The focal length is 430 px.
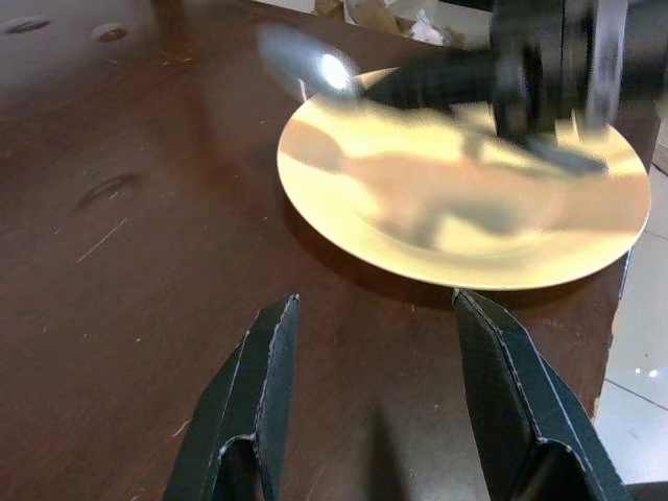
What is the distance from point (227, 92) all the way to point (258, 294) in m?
0.225

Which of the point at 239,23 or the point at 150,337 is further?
the point at 239,23

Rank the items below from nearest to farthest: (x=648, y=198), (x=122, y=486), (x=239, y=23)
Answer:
(x=122, y=486) < (x=648, y=198) < (x=239, y=23)

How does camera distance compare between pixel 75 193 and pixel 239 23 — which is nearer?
pixel 75 193

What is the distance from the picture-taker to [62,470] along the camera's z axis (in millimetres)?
163

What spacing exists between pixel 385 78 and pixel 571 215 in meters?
0.126

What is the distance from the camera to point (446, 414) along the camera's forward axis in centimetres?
17.5

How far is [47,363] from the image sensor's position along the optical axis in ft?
0.636

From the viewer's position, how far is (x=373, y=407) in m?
0.179

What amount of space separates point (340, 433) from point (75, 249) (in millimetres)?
181

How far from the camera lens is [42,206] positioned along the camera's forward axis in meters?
0.269

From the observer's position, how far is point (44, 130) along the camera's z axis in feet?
1.093

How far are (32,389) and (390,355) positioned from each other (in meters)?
0.159

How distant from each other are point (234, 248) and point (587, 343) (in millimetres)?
185

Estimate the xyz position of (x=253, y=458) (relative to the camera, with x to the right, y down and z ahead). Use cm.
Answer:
(-1.3, 3.4, 6.8)

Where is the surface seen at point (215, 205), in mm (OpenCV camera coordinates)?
(-76, -27, 266)

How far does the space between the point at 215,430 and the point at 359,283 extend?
0.157 m

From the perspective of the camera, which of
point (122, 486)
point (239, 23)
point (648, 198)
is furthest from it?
point (239, 23)

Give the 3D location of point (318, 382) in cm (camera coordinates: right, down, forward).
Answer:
(-0.8, 5.9, 18.7)

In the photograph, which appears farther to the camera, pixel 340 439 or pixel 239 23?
pixel 239 23

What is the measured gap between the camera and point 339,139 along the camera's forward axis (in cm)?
28.4

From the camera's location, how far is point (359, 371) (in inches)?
7.47

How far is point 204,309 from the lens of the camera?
0.709ft
